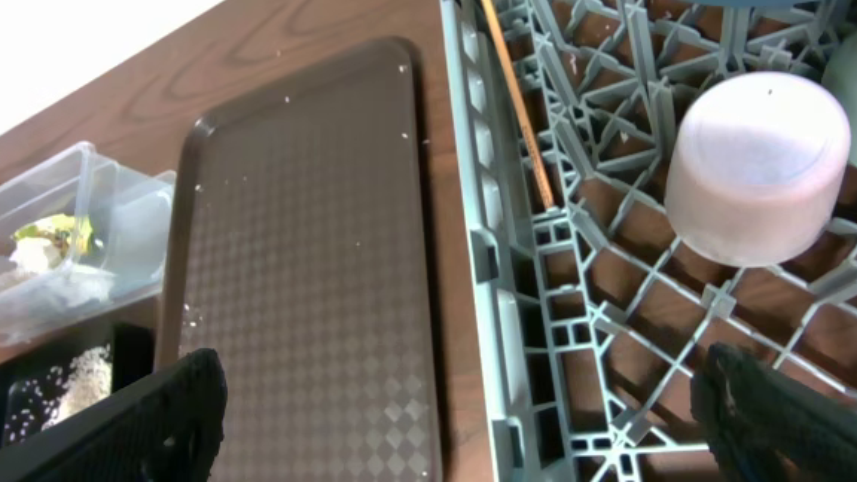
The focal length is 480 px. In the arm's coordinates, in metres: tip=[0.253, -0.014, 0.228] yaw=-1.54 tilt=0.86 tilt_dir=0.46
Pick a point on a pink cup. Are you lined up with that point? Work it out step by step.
Pink cup: at (762, 146)
Where the gripper would land if it went straight down: (620, 381)
Offset right in the picture ≈ 0.079 m
Offset up in the picture ≈ 0.087 m
Picture right, in the arm's axes = (cos(yaw), sin(yaw)) = (cos(-1.54), sin(-1.54)) = (0.031, -1.000)
Picture up, in the arm's axes = (-sin(yaw), cos(yaw)) = (1.000, 0.031)
Move = offset right * picture right + offset up * picture up = 0.079 * (0.031, -1.000) + 0.087 * (1.000, 0.031) = (0.089, -0.076) m
Goal = tip + move = (0.253, -0.014) + (0.089, -0.076) = (0.342, -0.090) m
Length of the move = sqrt(0.089^2 + (-0.076)^2) = 0.117 m
Lined up (within 0.02 m)? 0.117 >= 0.02, so no
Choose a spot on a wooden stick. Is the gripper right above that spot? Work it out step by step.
Wooden stick: at (543, 186)
Where the gripper would land if it went straight down: (620, 381)
Offset right in the picture ≈ -0.036 m
Offset up in the picture ≈ 0.129 m
Picture right, in the arm's axes = (cos(yaw), sin(yaw)) = (cos(-1.54), sin(-1.54)) = (0.031, -1.000)
Picture up, in the arm's axes = (-sin(yaw), cos(yaw)) = (1.000, 0.031)
Move = offset right * picture right + offset up * picture up = -0.036 * (0.031, -1.000) + 0.129 * (1.000, 0.031) = (0.128, 0.040) m
Goal = tip + move = (0.253, -0.014) + (0.128, 0.040) = (0.381, 0.026) m
Length of the move = sqrt(0.128^2 + 0.040^2) = 0.134 m
Lined up (within 0.02 m)? 0.134 >= 0.02, so no
